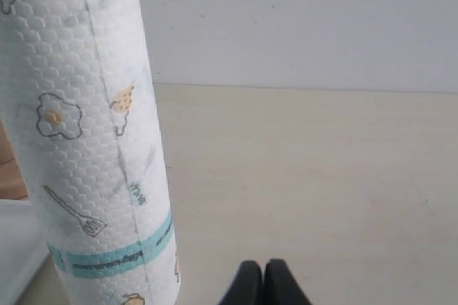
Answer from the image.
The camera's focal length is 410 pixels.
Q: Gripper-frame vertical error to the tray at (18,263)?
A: Move the gripper 11.5 cm down.
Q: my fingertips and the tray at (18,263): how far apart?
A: The tray at (18,263) is 31.0 cm away.
